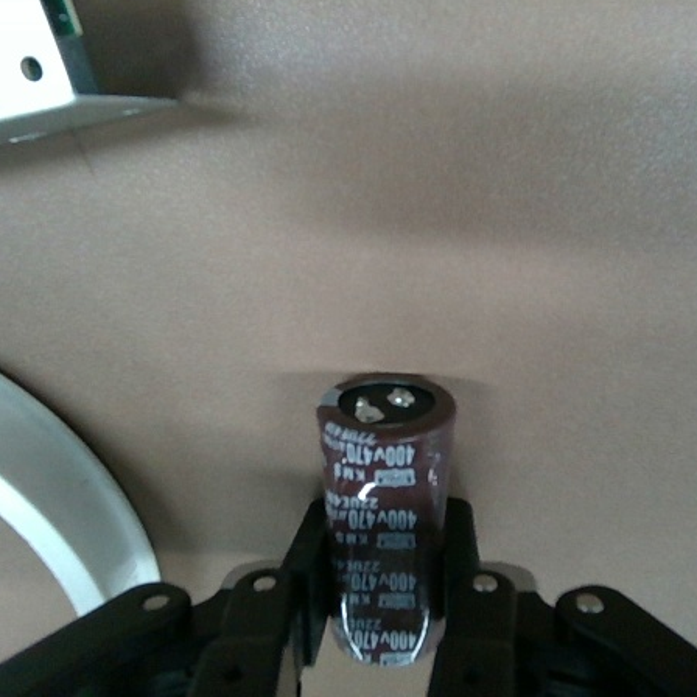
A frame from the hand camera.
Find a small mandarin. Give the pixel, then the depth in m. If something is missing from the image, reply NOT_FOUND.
NOT_FOUND
